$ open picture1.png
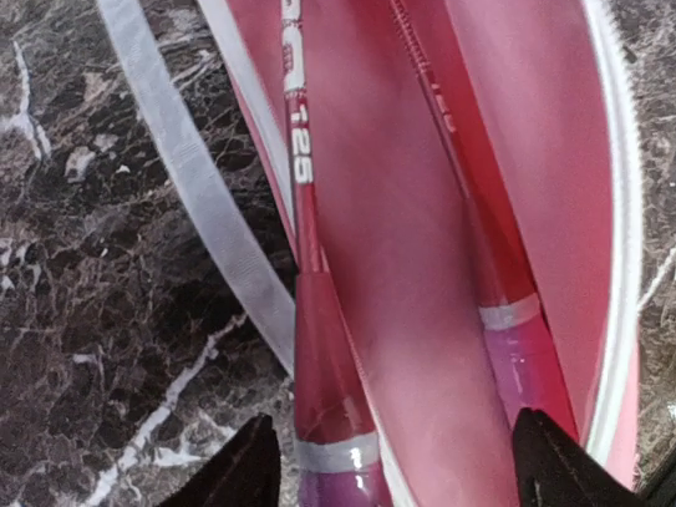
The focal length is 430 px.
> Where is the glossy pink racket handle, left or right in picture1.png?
Right
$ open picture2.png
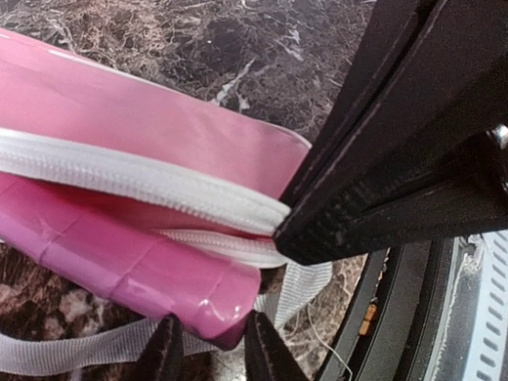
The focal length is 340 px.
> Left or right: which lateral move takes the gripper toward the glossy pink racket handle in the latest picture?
Left
